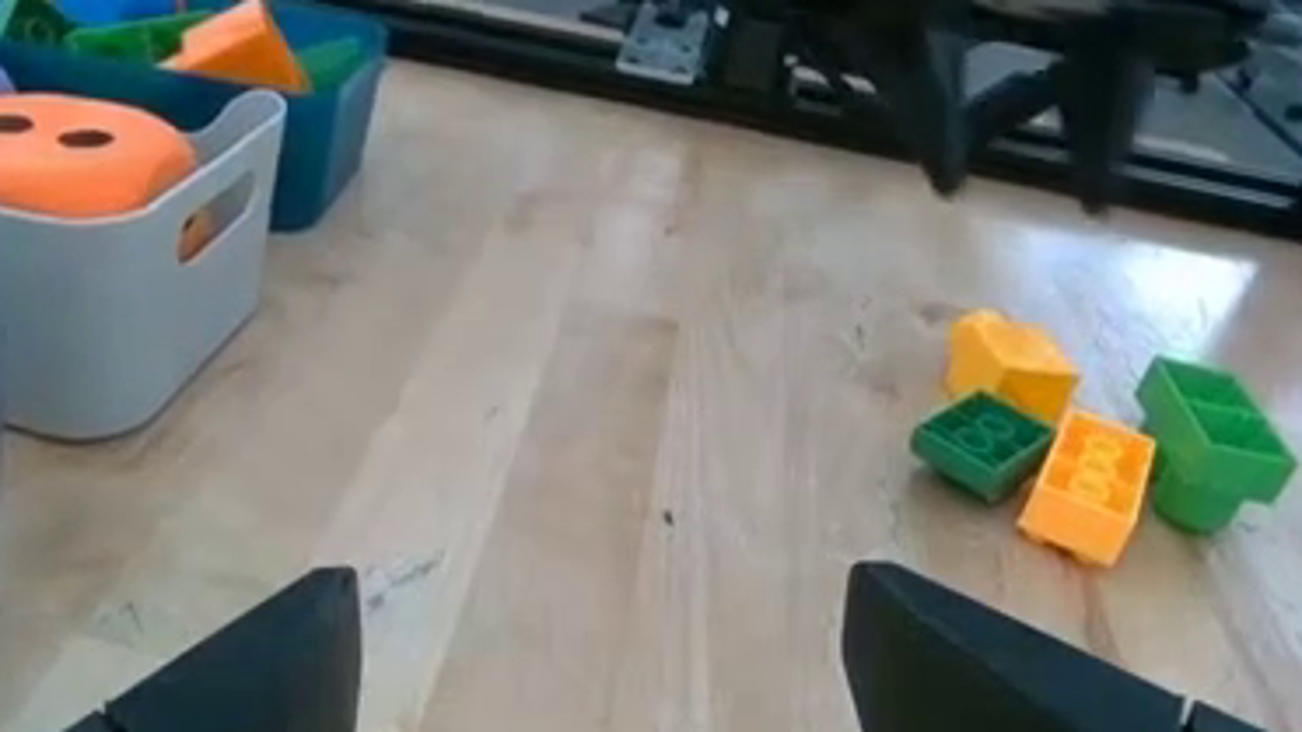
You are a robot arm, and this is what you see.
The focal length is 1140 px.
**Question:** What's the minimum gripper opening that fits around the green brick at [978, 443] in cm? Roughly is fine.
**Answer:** 4

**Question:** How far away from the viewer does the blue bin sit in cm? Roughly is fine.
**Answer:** 49

